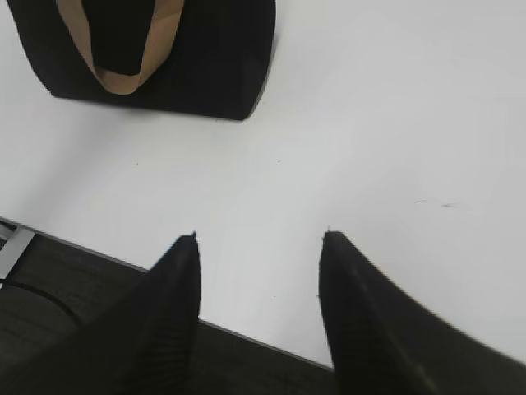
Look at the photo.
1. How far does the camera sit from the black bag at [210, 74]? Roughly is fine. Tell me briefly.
Looks like 0.41 metres.
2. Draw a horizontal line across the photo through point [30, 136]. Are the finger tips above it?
No.
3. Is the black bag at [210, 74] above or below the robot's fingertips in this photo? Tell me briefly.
The black bag at [210, 74] appears above the robot's fingertips in the photo.
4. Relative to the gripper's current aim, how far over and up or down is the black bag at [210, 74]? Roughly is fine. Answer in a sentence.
Adjust 0.04 metres left and 0.00 metres up.
